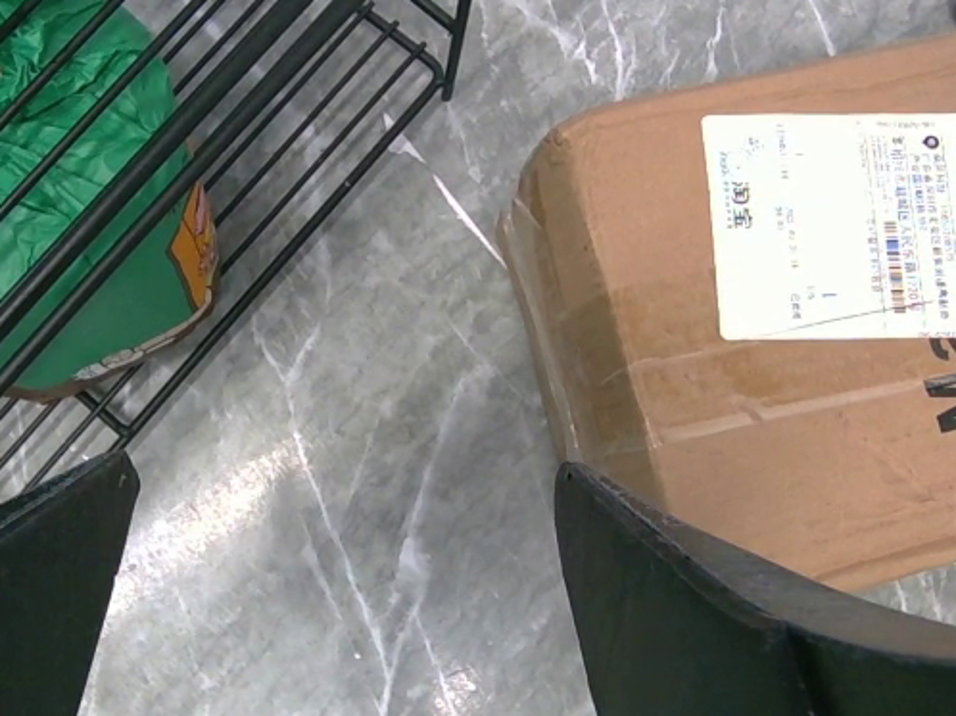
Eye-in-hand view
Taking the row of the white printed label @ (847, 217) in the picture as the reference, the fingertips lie below it.
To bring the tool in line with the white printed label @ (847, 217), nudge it right.
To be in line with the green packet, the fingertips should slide 6.8 cm left.
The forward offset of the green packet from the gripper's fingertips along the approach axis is 11.0 cm.
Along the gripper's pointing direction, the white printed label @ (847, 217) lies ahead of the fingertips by 11.6 cm.
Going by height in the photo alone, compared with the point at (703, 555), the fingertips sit higher.
